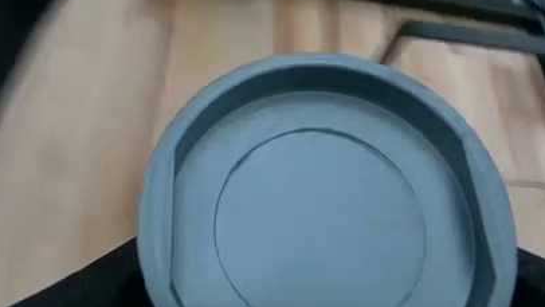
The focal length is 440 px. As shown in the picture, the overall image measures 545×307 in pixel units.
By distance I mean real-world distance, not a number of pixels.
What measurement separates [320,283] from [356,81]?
40 mm

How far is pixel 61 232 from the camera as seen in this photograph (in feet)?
0.947

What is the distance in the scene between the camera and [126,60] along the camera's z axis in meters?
0.366

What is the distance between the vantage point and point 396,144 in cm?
8.8

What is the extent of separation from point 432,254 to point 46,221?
0.277 m

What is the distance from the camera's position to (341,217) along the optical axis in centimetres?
8.5

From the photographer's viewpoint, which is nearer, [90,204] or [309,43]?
[90,204]

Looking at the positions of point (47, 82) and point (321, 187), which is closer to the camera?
point (321, 187)

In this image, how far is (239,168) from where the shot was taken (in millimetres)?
85

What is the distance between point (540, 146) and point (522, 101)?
5.3cm

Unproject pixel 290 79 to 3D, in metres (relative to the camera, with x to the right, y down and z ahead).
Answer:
(0.004, -0.015, 0.087)

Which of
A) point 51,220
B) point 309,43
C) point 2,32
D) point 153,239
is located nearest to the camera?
point 153,239

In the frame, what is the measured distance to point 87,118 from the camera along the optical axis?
333 millimetres

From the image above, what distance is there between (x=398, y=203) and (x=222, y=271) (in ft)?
0.121

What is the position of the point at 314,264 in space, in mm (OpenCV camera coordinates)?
(8, 21, 82)

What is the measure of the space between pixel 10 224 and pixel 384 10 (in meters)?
0.397

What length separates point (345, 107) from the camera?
89 mm

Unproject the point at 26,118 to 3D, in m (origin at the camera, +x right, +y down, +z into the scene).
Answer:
(-0.185, -0.026, 0.323)

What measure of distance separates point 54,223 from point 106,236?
0.036 metres

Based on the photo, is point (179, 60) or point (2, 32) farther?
point (179, 60)

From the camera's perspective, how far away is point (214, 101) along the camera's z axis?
0.271 feet

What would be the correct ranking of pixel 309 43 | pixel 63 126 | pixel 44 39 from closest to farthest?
pixel 63 126 < pixel 44 39 < pixel 309 43

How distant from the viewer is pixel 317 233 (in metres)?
0.084
